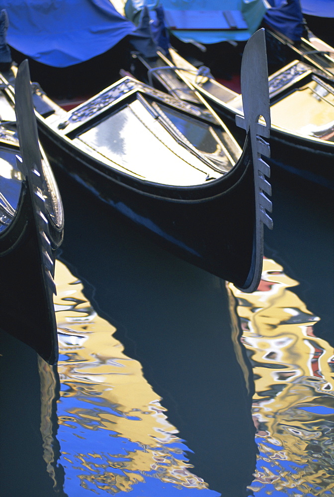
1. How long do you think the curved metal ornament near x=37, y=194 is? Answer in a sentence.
The estimate for the length of the curved metal ornament near x=37, y=194 is 1.35 meters.
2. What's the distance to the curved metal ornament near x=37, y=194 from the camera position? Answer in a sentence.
Seen from the camera, the curved metal ornament near x=37, y=194 lies at a depth of 3.63 meters.
